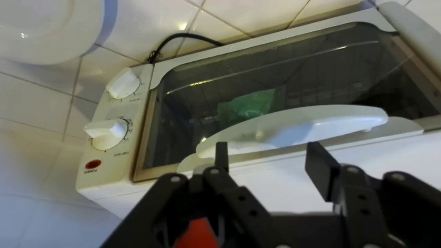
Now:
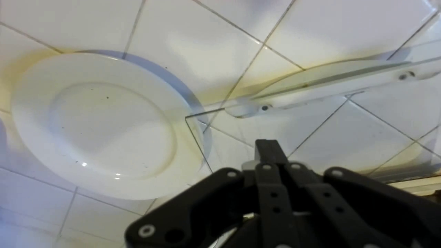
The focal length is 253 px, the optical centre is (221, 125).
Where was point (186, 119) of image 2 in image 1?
out of view
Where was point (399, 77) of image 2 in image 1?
out of view
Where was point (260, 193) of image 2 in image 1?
on the gripper
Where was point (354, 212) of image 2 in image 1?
on the gripper
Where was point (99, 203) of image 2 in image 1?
[19, 80]
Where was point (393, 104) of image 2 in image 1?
out of view
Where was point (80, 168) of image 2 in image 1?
out of view
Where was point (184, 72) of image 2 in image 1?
out of view
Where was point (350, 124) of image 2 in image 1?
out of view
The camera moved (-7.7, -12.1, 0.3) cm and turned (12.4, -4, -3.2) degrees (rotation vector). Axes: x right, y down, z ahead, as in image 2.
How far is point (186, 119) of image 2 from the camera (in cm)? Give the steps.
Same point in image 1: out of view, so can't triangulate
Depth: about 27.5 cm
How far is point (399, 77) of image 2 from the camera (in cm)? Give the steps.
Same point in image 1: out of view, so can't triangulate
Depth: about 21.7 cm
